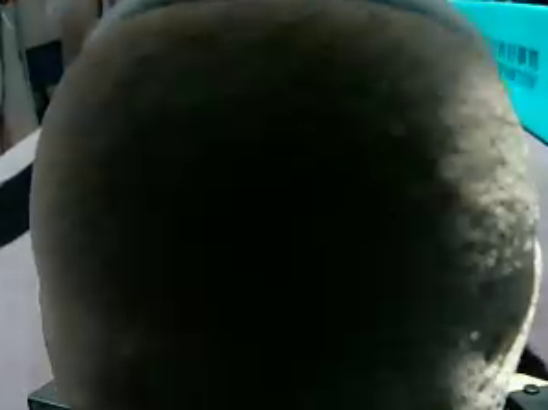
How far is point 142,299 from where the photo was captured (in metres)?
0.04

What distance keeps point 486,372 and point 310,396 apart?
2.7 cm

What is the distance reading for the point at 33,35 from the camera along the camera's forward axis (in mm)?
2483

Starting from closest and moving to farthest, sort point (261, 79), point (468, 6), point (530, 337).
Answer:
1. point (261, 79)
2. point (530, 337)
3. point (468, 6)

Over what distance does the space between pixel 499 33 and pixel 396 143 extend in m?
0.47

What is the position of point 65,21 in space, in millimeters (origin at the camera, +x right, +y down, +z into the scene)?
(-1901, -1640, 2805)

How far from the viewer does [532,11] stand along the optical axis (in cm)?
30.1

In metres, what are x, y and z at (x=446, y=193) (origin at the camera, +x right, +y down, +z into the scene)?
(0.020, -0.002, 0.042)

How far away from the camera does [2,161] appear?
399 mm

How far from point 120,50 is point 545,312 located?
7.17 inches

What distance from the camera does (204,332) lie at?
0.139ft

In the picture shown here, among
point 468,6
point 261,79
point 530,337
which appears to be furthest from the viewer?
point 468,6

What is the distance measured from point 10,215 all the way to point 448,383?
12.93 inches

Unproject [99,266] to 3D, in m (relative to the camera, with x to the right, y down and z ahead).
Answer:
(-0.022, 0.007, 0.044)

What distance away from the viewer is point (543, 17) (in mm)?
284

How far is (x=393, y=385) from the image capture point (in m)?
0.04

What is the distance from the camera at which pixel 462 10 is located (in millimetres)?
468

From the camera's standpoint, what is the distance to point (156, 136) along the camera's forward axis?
4.2 cm

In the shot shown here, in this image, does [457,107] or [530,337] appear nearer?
[457,107]

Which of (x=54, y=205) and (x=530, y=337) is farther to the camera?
(x=530, y=337)

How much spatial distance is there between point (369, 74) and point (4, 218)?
0.32m

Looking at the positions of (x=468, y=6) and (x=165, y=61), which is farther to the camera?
(x=468, y=6)

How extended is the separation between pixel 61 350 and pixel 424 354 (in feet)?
0.17
